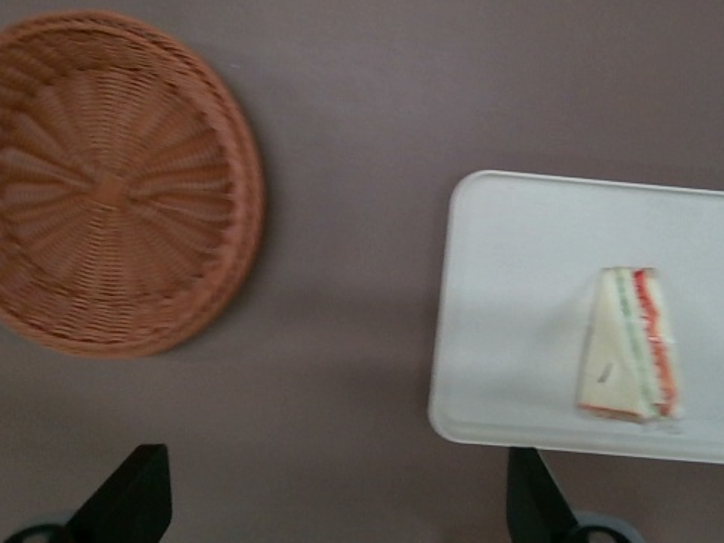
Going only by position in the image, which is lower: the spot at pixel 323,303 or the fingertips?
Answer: The fingertips
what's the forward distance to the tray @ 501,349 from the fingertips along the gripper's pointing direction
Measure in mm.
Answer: 382 mm
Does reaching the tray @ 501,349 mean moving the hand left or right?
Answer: Right
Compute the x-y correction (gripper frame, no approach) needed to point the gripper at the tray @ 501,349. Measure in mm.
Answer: 126 mm to the right, 91 mm down
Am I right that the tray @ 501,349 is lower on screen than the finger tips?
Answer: No
